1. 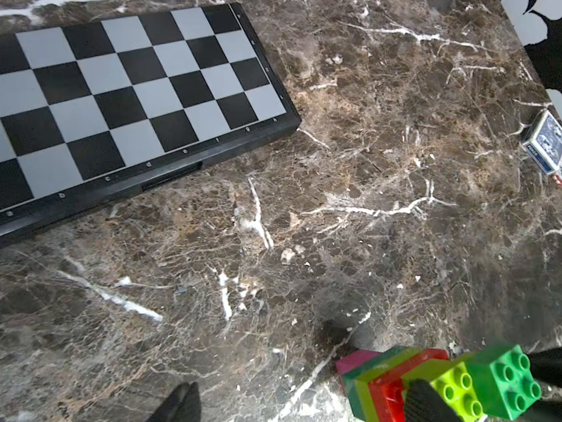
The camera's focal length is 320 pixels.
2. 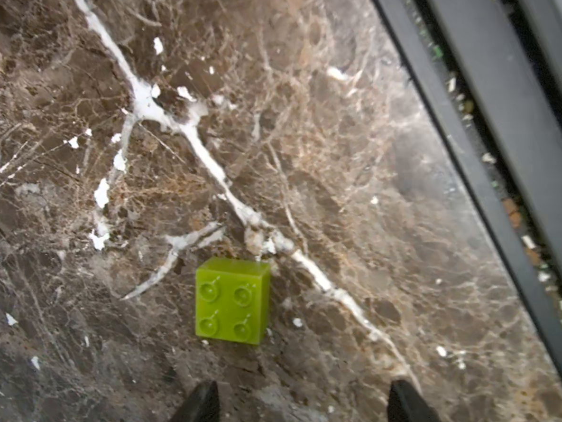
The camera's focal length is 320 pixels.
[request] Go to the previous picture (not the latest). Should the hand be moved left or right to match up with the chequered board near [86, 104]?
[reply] With respect to the fingers, the chequered board near [86, 104] is located on the left.
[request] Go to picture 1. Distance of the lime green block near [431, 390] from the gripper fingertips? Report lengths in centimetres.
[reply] Measured at the fingertips, my distance to the lime green block near [431, 390] is 3.8 centimeters.
